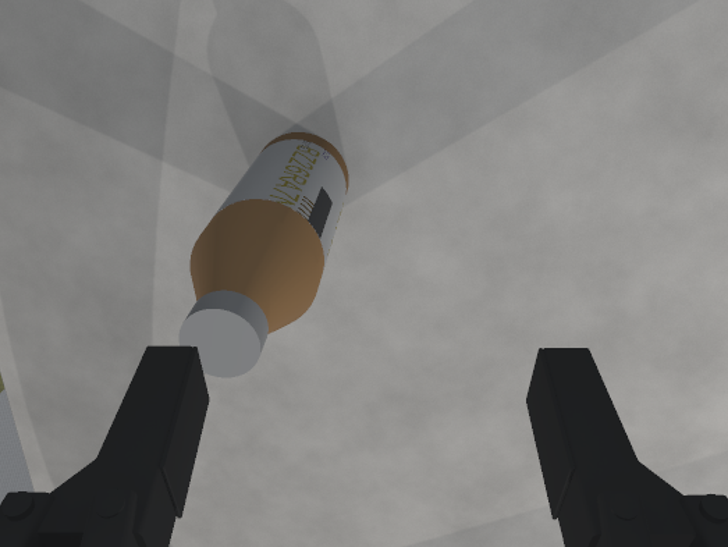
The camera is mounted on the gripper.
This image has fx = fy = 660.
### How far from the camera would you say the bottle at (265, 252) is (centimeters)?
roughly 26 cm

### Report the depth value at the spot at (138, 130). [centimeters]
roughly 39 cm

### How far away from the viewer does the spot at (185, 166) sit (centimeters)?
roughly 39 cm

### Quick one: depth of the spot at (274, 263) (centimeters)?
roughly 26 cm

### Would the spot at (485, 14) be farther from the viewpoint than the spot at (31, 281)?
nope

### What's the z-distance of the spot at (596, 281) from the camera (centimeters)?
roughly 41 cm

